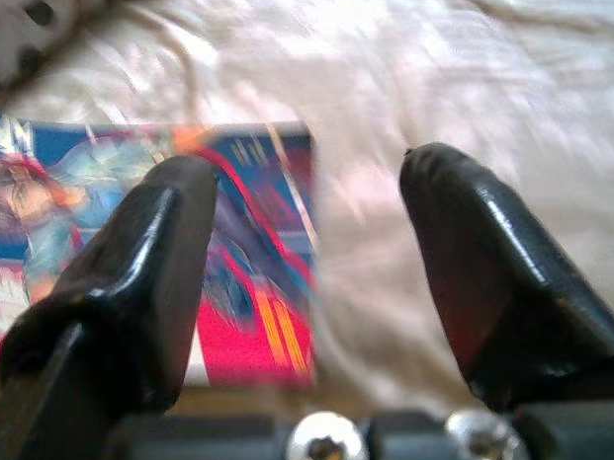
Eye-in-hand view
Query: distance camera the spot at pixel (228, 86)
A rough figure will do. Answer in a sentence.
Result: The depth of the spot at pixel (228, 86) is 0.31 m.
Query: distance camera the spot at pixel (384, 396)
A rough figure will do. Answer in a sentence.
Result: The depth of the spot at pixel (384, 396) is 0.22 m.
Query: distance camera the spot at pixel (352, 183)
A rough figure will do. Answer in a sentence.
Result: The depth of the spot at pixel (352, 183) is 0.27 m.
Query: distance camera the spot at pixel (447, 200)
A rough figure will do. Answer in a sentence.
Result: The depth of the spot at pixel (447, 200) is 0.08 m.
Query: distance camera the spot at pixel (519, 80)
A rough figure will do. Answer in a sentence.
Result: The depth of the spot at pixel (519, 80) is 0.34 m.
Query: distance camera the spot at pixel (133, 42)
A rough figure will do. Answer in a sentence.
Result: The depth of the spot at pixel (133, 42) is 0.32 m.
